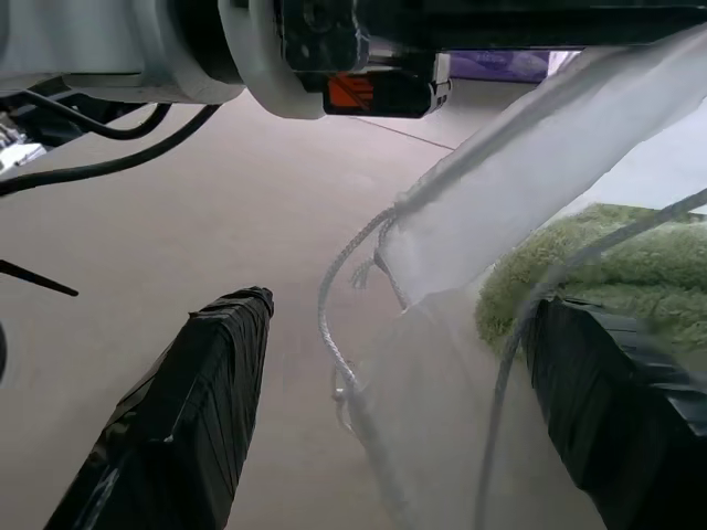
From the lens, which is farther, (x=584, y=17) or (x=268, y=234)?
(x=268, y=234)

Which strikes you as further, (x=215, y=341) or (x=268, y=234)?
(x=268, y=234)

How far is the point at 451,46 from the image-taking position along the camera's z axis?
3.69 inches

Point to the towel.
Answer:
[620, 271]

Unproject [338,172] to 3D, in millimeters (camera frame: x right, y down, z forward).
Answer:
(-8, -75, 361)

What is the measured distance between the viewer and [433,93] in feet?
0.344

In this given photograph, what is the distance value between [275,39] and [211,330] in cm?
6.6

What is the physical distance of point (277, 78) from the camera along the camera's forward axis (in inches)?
4.10

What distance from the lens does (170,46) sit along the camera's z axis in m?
0.104

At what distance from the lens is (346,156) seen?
0.377 m

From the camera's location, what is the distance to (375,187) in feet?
1.105

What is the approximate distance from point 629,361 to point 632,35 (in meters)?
0.060

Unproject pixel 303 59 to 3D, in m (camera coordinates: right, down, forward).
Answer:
(-0.009, -0.042, 0.091)

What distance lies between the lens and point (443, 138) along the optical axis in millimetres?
370

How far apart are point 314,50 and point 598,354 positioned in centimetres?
7.7

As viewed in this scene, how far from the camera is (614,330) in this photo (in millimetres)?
73

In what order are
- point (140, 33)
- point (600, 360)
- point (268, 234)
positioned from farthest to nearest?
point (268, 234)
point (140, 33)
point (600, 360)

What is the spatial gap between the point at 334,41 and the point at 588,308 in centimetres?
7.0
